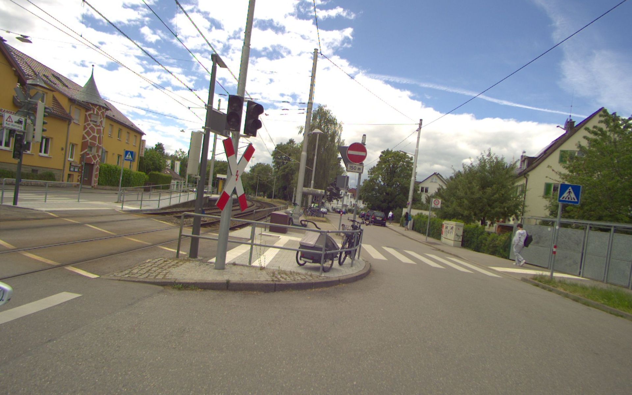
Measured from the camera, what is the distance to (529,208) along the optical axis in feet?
93.0

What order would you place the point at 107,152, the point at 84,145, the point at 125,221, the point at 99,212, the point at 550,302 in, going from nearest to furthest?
the point at 550,302, the point at 125,221, the point at 99,212, the point at 84,145, the point at 107,152

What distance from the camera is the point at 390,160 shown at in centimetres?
5977

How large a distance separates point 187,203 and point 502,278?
21143mm

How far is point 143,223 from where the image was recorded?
12.1 m

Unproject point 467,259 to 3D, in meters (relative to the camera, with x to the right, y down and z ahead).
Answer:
(7.12, 2.43, 15.40)

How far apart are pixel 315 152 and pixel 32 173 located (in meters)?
29.6

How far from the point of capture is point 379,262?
34.3 ft

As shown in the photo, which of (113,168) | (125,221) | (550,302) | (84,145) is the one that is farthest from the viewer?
(113,168)

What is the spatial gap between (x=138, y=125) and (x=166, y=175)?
12.8 m

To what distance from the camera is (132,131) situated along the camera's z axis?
46307mm

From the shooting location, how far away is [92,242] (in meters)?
7.45

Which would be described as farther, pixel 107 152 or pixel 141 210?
pixel 107 152

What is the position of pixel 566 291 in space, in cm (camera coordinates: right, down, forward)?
(719, 237, 937)

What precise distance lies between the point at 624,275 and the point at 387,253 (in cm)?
839

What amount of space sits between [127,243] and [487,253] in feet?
58.6

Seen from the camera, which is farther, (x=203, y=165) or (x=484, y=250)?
(x=484, y=250)

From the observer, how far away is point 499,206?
1008 inches

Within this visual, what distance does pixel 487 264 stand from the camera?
570 inches

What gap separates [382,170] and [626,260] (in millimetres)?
48372

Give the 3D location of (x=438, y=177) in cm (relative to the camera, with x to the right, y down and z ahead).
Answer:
(2539, -588, 6812)

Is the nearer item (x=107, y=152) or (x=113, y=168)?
(x=113, y=168)

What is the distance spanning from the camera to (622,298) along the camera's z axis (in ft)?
27.7
